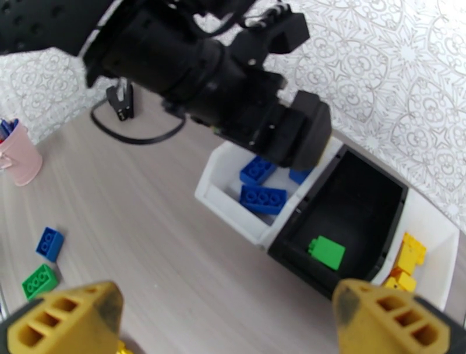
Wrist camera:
### To crop the yellow lego located at (419, 248) out of this picture while leaving the small green brick located at (329, 252) in, which edge, left or right, should the crop come from?
Right.

### Suppose a sheet of paper hides the photo's right half. Would most of the yellow lego located at (419, 248) be hidden?
Yes.

### Which border of the image, left or right, is farther from the small green brick located at (329, 252)?
Left.

